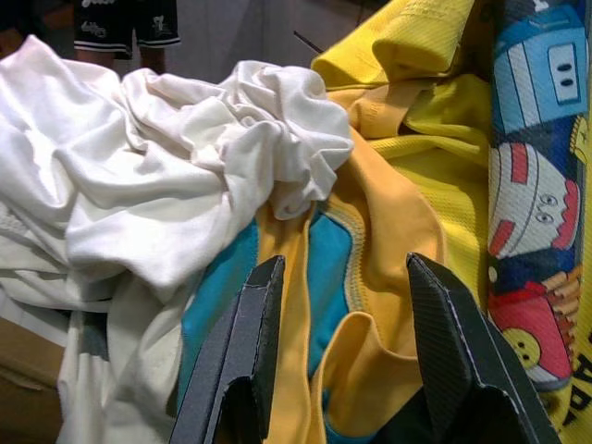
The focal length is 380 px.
1. How far from the camera would you say point <325, 120> is (metres)? A rough figure will do. Answer in JSON.
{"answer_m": 0.16}
2. Which is closer: point <477, 320>, point <319, 168>? Answer in JSON.
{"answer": "point <477, 320>"}
3. What's the distance to point <158, 361> from the camera position (metres)? A rough figure will do. Answer in JSON.
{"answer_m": 0.13}
4. So how far away from us is point <437, 314> in this picture (metres)? A rough figure will do. Answer in JSON.
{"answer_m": 0.08}
